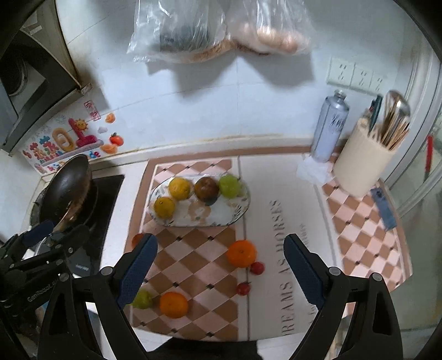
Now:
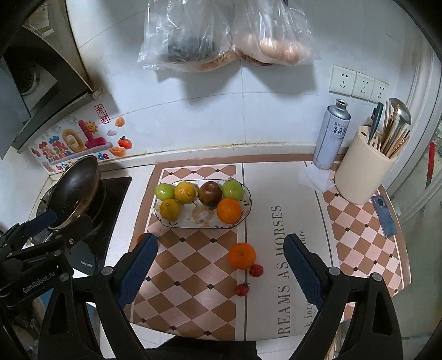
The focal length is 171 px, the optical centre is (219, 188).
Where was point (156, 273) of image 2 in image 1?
[154, 274]
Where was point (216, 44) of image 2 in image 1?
[210, 33]
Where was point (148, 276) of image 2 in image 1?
[146, 277]
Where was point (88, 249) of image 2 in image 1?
[84, 250]
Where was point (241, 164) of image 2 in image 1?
[237, 158]
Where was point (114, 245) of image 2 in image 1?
[109, 247]
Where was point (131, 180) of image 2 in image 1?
[124, 179]
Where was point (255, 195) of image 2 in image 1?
[252, 190]
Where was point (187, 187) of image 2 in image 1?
[181, 183]
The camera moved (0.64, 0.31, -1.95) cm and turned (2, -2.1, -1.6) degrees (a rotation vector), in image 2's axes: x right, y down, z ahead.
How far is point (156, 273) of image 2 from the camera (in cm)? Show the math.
Same point in image 1: (154, 274)
Lens distortion: too large to triangulate
Depth by eye ≈ 38.8 cm
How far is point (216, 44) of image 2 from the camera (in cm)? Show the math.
Same point in image 1: (210, 33)
Lens distortion: too large to triangulate
Depth by eye ≈ 26.0 cm
